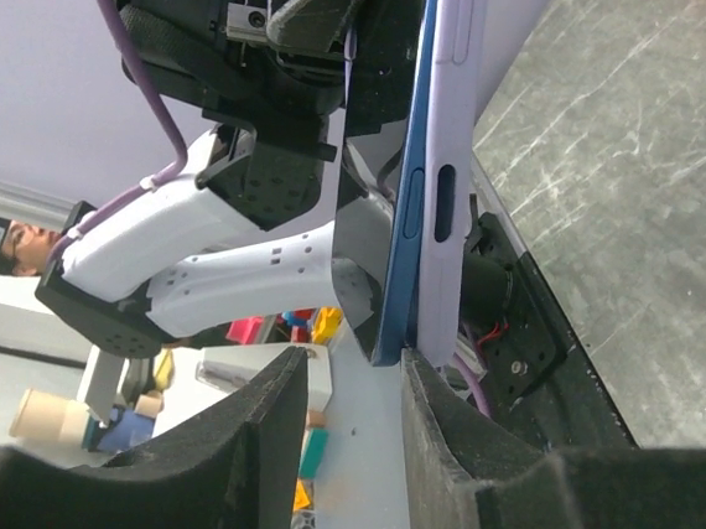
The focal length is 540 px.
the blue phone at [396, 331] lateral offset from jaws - right by 0.012 meters
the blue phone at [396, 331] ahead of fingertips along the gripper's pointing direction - 0.006 meters
